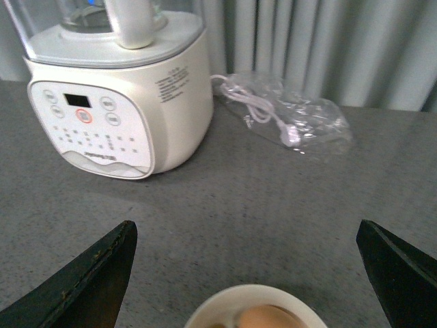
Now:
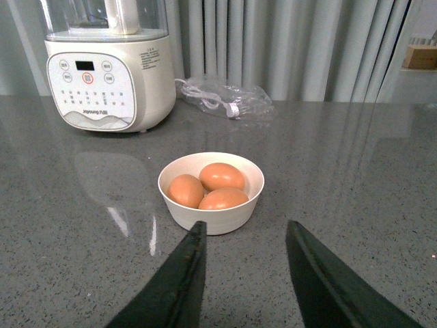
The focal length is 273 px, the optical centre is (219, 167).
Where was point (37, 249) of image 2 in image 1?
out of view
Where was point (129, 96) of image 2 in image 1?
[142, 143]
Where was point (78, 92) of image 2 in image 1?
[75, 131]
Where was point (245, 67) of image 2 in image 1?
[312, 61]
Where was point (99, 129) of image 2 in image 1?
[107, 174]
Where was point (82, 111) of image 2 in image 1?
[83, 153]
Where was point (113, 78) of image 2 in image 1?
[118, 120]
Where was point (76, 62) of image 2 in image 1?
[66, 95]
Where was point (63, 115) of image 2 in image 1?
[62, 153]
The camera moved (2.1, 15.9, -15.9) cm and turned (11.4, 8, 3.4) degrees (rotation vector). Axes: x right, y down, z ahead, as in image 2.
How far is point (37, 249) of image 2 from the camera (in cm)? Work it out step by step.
Same point in image 1: out of view, so can't triangulate
Depth by eye ~ 27.9 cm
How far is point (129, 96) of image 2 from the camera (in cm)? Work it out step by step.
Same point in image 1: (142, 143)
Lens distortion: small
Corrected for the turn = (142, 143) rotated by (-11.4, -8, -3.4) degrees = (99, 204)
Shift in y = 204 - 96 = 108 px
Pixels from centre = 204 - 167 = 37 px
Depth = (focal length * move down - pixels from centre * move ahead) / shift = (273 * 15.9 - 37 * (-15.9)) / 108 = (4340.7 - (-588.3)) / 108 = 4929 / 108 = 45.6 cm
